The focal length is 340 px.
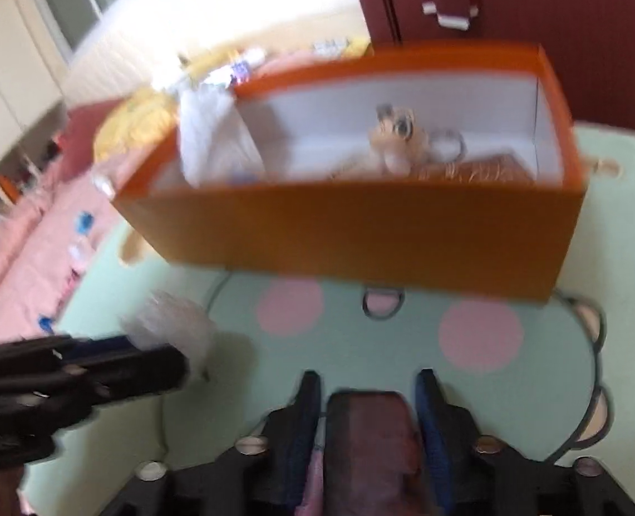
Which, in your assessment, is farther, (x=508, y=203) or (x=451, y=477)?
(x=508, y=203)

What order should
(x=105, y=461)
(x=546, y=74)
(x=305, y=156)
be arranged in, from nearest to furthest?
(x=546, y=74), (x=105, y=461), (x=305, y=156)

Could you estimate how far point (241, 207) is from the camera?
0.458 ft

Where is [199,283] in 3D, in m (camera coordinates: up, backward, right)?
(-0.015, -0.207, -0.075)

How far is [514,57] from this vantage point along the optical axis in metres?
0.142

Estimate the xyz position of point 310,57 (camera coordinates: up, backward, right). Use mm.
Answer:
(457, -687, -30)

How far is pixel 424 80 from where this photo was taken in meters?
0.181

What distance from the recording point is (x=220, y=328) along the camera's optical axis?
6.96 inches

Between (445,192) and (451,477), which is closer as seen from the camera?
(451,477)

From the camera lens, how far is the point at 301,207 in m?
0.125

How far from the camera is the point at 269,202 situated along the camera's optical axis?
12.9 cm

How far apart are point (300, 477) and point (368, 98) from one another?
212 mm

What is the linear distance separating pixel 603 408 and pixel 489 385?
49mm

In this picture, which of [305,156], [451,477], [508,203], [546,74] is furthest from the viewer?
[305,156]

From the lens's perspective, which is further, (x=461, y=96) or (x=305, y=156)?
(x=305, y=156)

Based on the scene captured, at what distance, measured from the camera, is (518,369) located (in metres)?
0.110

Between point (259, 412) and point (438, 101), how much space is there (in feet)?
0.655

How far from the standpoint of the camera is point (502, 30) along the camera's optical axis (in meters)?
0.545

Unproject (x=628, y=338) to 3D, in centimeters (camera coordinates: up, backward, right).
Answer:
(-3.0, -9.5, 12.7)

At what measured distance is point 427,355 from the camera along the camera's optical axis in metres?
0.128

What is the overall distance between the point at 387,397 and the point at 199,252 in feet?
0.463

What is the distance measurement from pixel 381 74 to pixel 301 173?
88 millimetres

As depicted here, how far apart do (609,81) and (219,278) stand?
850 mm
